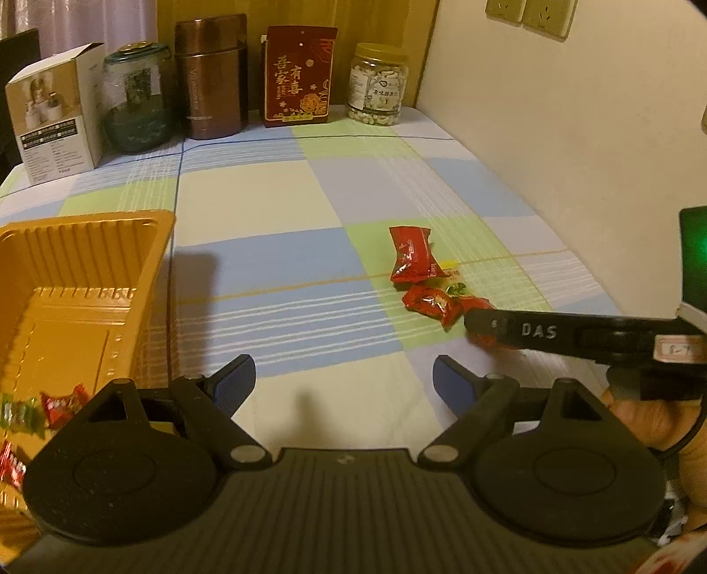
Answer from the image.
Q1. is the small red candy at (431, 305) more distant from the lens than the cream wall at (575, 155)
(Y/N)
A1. N.

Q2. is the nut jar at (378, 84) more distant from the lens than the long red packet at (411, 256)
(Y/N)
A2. Y.

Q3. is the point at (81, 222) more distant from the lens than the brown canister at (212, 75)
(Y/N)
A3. N.

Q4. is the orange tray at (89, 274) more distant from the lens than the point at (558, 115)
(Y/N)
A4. N.

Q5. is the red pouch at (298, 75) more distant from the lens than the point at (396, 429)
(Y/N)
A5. Y.

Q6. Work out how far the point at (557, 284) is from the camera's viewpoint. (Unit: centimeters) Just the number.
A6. 31.3

